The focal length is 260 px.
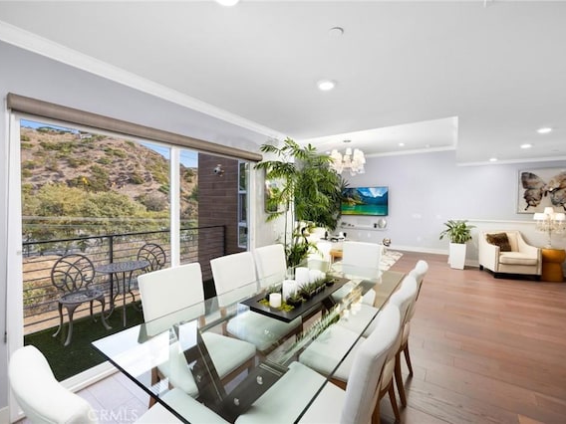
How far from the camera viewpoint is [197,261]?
4.17 m

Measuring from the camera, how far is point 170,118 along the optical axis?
2.60 metres

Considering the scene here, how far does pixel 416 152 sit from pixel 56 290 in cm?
757

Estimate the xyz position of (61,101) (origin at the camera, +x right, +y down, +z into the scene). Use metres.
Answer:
(-1.59, -0.80, 1.92)

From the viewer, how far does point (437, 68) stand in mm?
2019

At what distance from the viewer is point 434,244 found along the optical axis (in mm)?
6796

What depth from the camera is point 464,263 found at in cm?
600

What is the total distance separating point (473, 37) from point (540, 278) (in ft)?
18.0

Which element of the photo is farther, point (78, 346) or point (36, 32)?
point (78, 346)

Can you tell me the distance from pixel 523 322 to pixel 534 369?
3.79 ft

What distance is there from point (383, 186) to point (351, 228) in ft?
5.13

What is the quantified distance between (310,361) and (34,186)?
2.49m

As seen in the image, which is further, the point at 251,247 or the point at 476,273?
the point at 476,273

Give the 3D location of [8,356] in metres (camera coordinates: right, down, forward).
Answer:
(-1.76, 0.93, 1.73)

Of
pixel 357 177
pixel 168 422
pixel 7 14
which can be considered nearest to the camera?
pixel 168 422

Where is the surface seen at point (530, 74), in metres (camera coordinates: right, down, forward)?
(1.99, -1.11, 2.07)

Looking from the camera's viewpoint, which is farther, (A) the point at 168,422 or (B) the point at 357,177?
(B) the point at 357,177

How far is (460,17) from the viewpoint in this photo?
1.47 meters

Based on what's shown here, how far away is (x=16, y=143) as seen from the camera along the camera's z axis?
1.79m

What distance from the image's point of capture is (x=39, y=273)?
7.61ft

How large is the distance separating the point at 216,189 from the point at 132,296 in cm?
189

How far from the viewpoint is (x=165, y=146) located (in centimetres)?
263

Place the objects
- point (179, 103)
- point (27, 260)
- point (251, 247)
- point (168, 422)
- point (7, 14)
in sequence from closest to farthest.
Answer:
point (168, 422) → point (7, 14) → point (27, 260) → point (179, 103) → point (251, 247)
